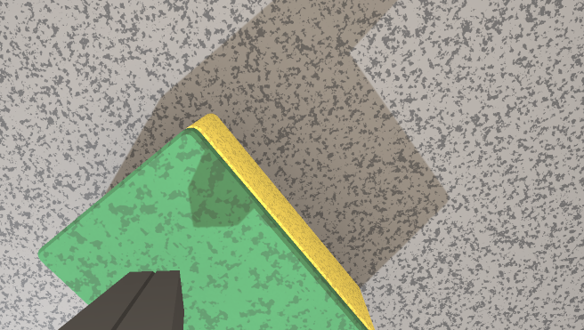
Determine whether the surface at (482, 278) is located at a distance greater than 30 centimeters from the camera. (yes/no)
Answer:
No.
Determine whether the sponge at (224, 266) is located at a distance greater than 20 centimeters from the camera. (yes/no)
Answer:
No.
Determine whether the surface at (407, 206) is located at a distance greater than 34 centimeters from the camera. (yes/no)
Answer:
No.
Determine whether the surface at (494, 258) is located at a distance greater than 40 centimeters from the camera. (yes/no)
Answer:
No.
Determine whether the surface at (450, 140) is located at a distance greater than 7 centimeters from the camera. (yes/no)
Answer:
Yes.
